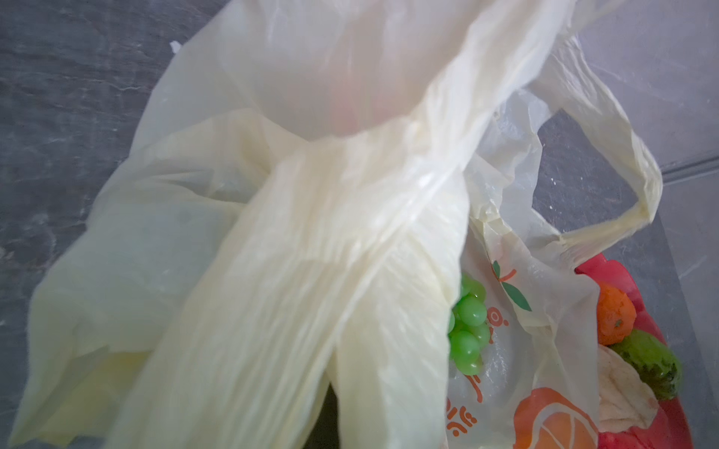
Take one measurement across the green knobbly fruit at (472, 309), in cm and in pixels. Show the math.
Real span ≈ 2.0 cm
Opposite edges: (463, 322), (480, 300)
Span in the image = sqrt((480 - 463)^2 + (322 - 300)^2) = 28 px
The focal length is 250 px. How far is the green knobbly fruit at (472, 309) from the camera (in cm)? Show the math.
Depth = focal length * real span / span in the image = 250 * 2.0 / 28 = 17.9 cm
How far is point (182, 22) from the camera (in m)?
0.191
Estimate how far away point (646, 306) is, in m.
0.433
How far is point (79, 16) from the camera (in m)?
0.162
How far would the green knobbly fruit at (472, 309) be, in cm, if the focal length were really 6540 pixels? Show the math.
Depth = focal length * real span / span in the image = 6540 * 2.0 / 28 = 467.1 cm
